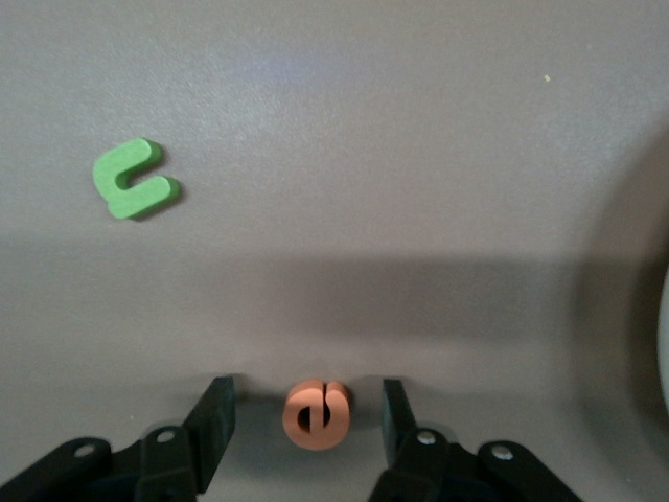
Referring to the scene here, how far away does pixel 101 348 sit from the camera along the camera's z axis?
0.513ft

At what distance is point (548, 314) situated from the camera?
15.3 cm

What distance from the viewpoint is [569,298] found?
0.152 meters

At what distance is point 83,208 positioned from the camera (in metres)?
0.150

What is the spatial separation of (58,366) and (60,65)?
0.372ft

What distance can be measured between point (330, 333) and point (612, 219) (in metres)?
0.113

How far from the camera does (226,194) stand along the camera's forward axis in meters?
0.149

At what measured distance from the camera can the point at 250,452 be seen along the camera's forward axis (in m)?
0.161

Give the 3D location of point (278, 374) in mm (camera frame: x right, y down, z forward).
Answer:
(-23, 48, 157)

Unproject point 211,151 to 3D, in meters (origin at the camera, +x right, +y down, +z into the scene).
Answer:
(-0.046, -0.037, 0.147)

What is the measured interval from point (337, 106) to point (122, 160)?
0.078 meters

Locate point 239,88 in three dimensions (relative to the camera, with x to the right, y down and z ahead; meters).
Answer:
(-0.035, -0.059, 0.145)

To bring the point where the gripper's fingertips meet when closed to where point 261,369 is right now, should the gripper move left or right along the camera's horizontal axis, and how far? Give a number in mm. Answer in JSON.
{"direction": "left", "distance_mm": 18}

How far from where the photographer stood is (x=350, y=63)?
0.471 feet

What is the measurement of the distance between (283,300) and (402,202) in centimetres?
5.8

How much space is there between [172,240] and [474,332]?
0.119 meters

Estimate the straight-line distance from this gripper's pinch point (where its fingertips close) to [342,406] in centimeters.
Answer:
1.9

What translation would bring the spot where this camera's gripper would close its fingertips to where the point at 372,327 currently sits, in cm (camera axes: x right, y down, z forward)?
(2.4, -3.1, -0.9)

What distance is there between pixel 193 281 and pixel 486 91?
0.128m

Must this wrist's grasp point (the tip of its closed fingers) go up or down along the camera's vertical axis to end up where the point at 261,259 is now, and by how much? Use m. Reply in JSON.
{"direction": "up", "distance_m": 0.057}

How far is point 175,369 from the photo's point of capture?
0.157m

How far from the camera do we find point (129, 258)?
15.2 cm
